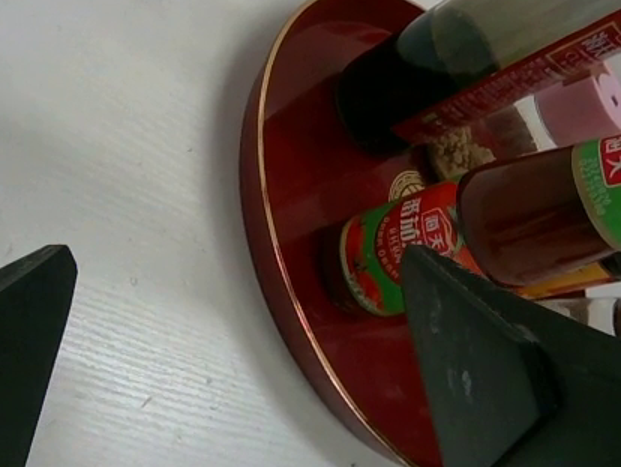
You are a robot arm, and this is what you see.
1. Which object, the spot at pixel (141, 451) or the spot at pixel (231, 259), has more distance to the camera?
spot at pixel (231, 259)
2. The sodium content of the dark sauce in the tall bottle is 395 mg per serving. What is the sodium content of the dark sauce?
395 mg per serving
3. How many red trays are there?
There is one red tray.
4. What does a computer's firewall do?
It monitors network traffic and blocks connections that its rules don't allow.
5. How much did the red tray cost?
The photo doesn't show what the tray cost, so I can't tell.
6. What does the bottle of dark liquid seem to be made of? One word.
Glass
